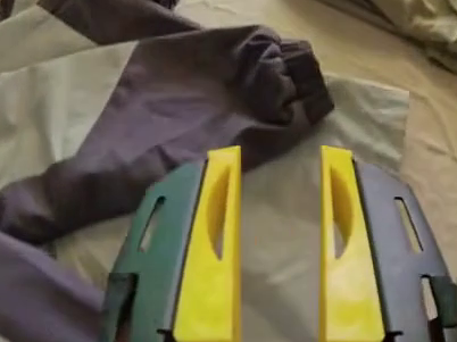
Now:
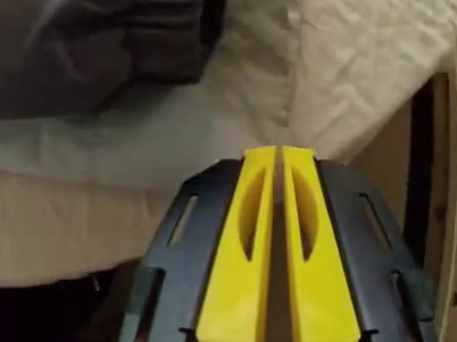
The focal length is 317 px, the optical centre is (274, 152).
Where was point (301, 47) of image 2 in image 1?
out of view
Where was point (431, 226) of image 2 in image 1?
out of view
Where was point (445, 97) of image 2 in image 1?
out of view
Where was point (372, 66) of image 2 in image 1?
out of view
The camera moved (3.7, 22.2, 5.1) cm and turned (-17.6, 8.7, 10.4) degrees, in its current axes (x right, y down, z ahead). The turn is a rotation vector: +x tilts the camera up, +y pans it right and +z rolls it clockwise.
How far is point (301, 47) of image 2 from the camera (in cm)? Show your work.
Match in image 1: out of view, so can't triangulate
Depth ≈ 25.2 cm
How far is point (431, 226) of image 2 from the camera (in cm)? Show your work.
Match in image 1: out of view, so can't triangulate
Depth ≈ 99.7 cm
